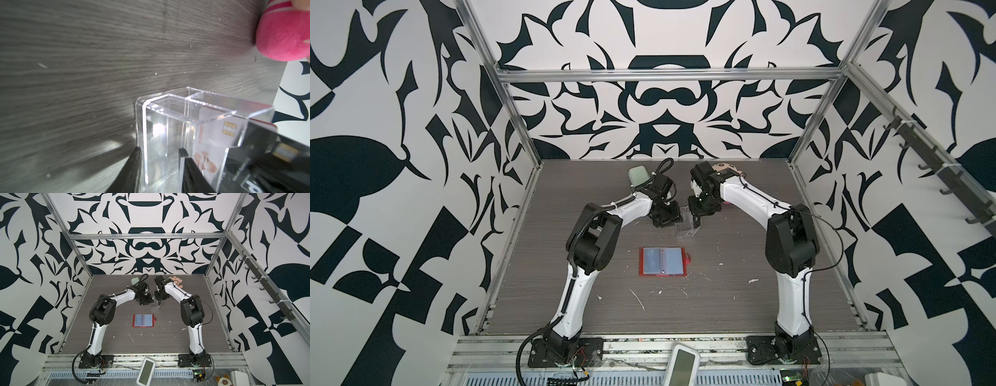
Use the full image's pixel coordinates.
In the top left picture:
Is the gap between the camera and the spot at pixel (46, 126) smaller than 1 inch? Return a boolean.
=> false
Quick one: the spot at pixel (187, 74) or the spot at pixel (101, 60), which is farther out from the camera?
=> the spot at pixel (187, 74)
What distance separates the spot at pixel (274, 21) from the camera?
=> roughly 5.5 inches
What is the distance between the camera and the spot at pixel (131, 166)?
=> roughly 2.8 inches
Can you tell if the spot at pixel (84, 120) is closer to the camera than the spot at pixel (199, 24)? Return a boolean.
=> true
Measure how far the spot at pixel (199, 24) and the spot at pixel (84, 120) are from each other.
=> roughly 4.8 inches
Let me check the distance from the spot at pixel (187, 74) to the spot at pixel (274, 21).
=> roughly 5.6 inches
